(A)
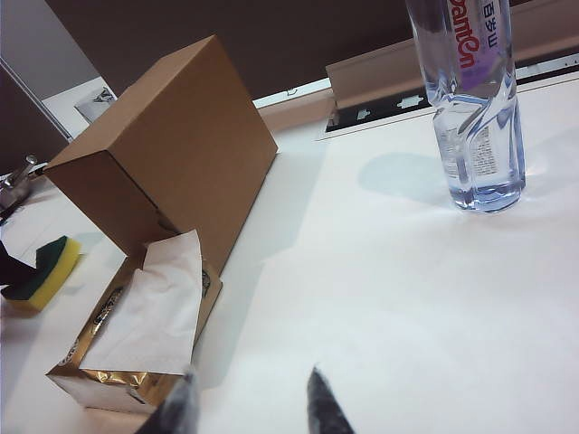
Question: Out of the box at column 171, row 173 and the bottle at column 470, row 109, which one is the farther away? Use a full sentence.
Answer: Of the pair the box at column 171, row 173 and the bottle at column 470, row 109, the one farther out is the box.

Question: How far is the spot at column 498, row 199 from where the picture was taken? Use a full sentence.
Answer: The depth at the spot at column 498, row 199 is 13.7 inches.

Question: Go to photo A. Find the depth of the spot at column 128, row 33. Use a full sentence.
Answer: The spot at column 128, row 33 appears at a camera distance of 26.7 inches.

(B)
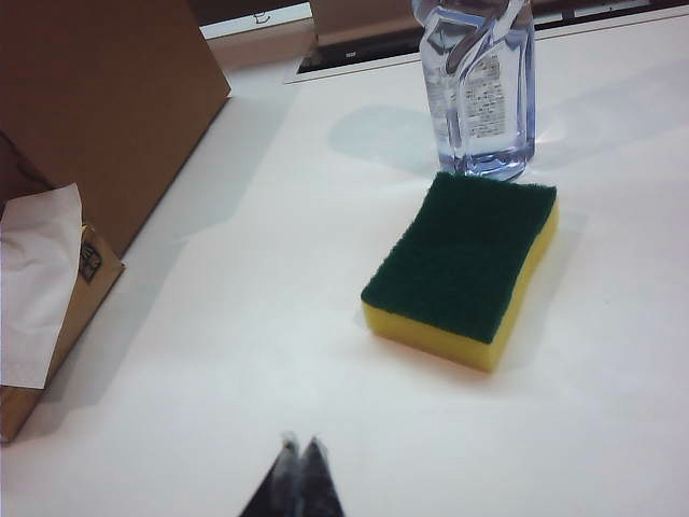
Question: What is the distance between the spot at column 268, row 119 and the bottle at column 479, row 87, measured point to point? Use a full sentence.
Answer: The segment joining the spot at column 268, row 119 and the bottle at column 479, row 87 has a length of 9.7 inches.

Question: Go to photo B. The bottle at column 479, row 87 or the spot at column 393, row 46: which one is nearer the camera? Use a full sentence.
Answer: In the comparison between the bottle at column 479, row 87 and the spot at column 393, row 46, the closer to the camera is the bottle at column 479, row 87.

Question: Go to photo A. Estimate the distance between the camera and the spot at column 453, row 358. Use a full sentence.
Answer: The z-distance from the camera to the spot at column 453, row 358 is 11.0 inches.

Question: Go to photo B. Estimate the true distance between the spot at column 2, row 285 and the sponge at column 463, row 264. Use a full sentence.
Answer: The Euclidean distance from the spot at column 2, row 285 to the sponge at column 463, row 264 measures 10.4 inches.

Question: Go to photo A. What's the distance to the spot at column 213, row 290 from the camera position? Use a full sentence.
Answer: The spot at column 213, row 290 sits 16.1 inches from the camera.

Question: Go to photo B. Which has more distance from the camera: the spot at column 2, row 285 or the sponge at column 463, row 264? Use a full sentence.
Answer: Comparing how far the sponge at column 463, row 264 and the spot at column 2, row 285 are from the camera, the farther is the spot at column 2, row 285.

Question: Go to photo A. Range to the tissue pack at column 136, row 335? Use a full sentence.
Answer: The depth of the tissue pack at column 136, row 335 is 13.3 inches.

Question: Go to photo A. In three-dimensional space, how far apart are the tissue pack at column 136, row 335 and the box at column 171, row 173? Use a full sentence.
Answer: The tissue pack at column 136, row 335 and the box at column 171, row 173 are 5.9 inches apart.

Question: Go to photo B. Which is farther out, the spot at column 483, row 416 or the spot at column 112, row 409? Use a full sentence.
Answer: Out of the spot at column 483, row 416 and the spot at column 112, row 409, the one further from the camera is the spot at column 112, row 409.

